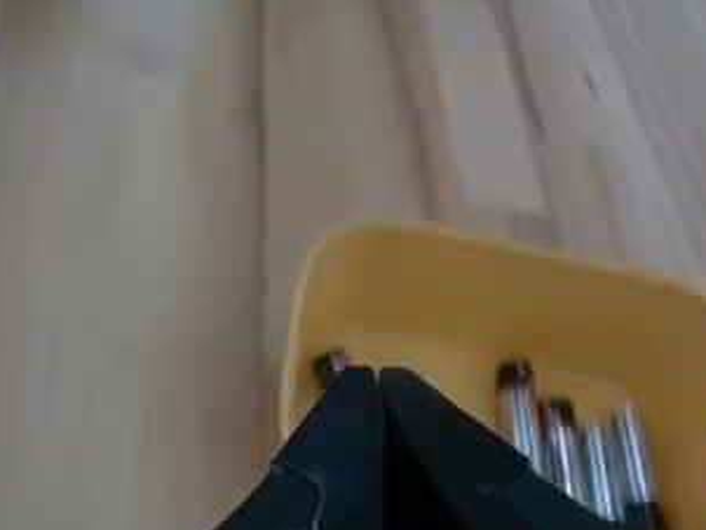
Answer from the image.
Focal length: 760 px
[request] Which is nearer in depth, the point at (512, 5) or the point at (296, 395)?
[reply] point at (296, 395)
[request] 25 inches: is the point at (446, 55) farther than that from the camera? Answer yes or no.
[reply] no
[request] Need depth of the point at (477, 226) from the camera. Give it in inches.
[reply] 14.0
